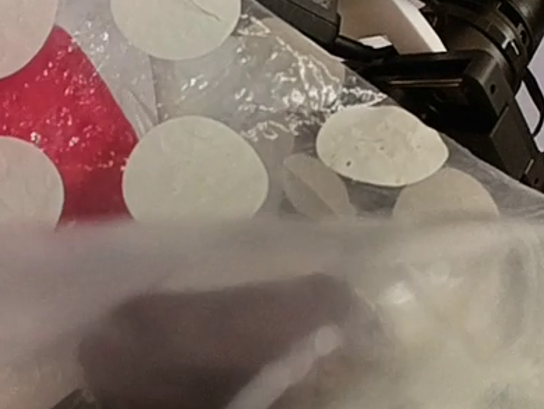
- What's the range from the camera to pixel (387, 28)?
Options: 28.3cm | 14.7cm
- 14.7cm
- Next: pixel (481, 145) or pixel (71, 109), which is closer to the camera?
Options: pixel (71, 109) | pixel (481, 145)
- pixel (71, 109)
- What's the length of the vector from pixel (71, 109) to pixel (161, 83)?
Options: 3.4cm | 1.9cm
- 1.9cm
- Which is the more distant of pixel (308, 130) and pixel (541, 60)?
Options: pixel (541, 60) | pixel (308, 130)
- pixel (541, 60)
- How far is pixel (161, 83) from me, looking through this camera?
Options: 9.4cm | 1.4cm | 2.6cm | 5.0cm
- 9.4cm
- What's the range from the camera to pixel (498, 66)?
Options: 20.5cm | 13.0cm
- 13.0cm
- What is the true 3D distance from pixel (498, 66) to pixel (481, 145)?
Options: 2.7cm | 4.7cm
- 2.7cm
